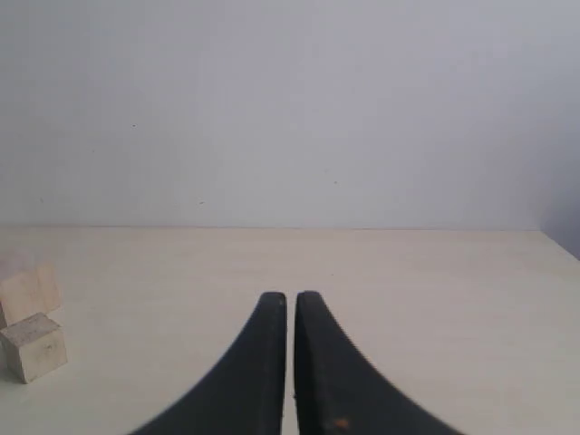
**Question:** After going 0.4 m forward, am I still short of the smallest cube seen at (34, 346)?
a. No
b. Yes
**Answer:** a.

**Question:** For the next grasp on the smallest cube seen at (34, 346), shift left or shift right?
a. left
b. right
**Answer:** a.

